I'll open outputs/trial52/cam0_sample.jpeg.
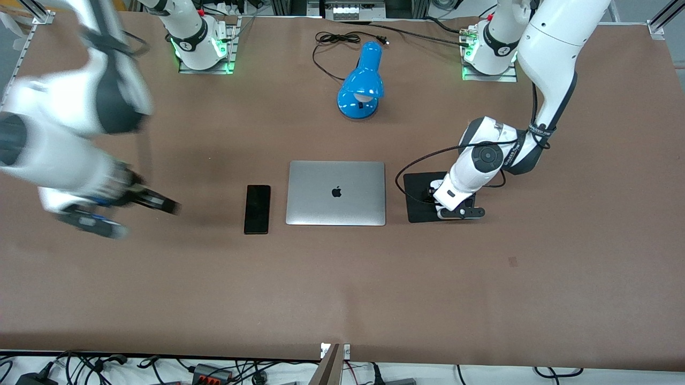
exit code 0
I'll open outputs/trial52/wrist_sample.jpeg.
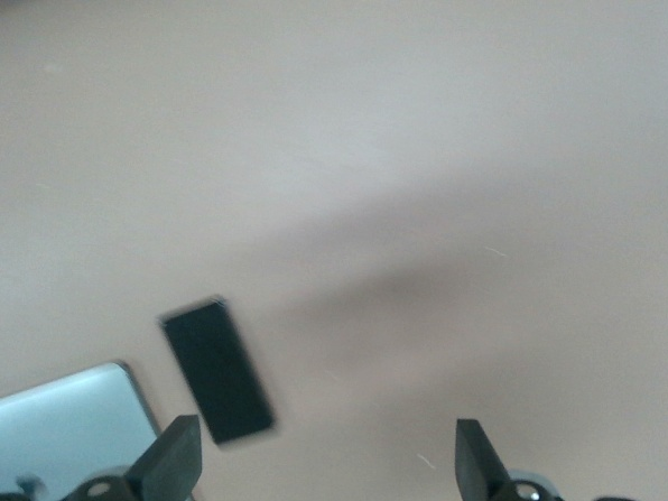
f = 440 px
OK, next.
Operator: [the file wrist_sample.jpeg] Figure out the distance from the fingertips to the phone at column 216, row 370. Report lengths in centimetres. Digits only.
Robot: 33.7
